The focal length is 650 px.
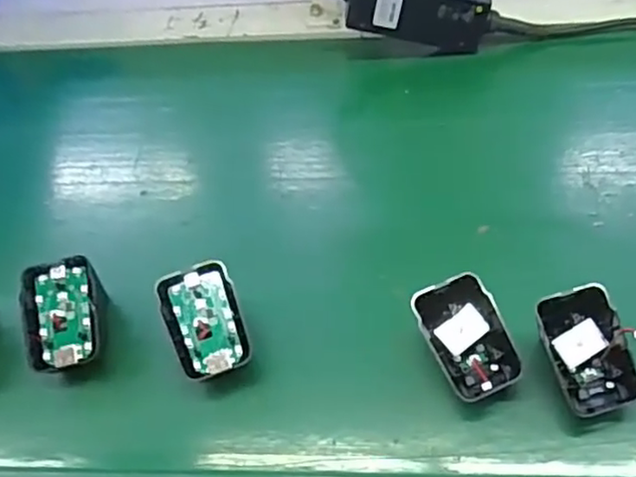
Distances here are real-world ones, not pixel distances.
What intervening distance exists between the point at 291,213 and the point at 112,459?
0.220 metres

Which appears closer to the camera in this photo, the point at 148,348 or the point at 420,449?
the point at 420,449

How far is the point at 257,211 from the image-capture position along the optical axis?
519 millimetres

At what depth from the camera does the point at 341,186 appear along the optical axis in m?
0.552

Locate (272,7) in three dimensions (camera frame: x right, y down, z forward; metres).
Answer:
(-0.039, -0.219, 0.653)

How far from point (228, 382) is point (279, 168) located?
19.5 centimetres

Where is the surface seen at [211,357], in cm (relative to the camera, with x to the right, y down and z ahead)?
(-6.0, 7.0, 39.2)

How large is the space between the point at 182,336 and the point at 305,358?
0.079 m

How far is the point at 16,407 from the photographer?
43.7cm

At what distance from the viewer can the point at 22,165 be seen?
0.839 meters

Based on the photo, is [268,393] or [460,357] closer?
[460,357]

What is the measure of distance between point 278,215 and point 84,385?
18.2cm

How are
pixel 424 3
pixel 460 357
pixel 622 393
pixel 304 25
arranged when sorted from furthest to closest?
pixel 304 25 → pixel 424 3 → pixel 460 357 → pixel 622 393

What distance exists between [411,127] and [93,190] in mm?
264

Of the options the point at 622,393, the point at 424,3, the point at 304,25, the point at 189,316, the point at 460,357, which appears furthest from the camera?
the point at 304,25

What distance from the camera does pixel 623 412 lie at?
342 mm

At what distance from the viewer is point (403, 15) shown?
0.543 meters

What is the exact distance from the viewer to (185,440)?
39.8cm

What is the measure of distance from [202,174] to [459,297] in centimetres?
24.9

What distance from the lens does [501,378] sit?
0.358 m

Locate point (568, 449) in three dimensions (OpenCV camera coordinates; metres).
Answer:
(0.137, 0.116, 0.332)

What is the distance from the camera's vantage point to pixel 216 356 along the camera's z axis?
393mm
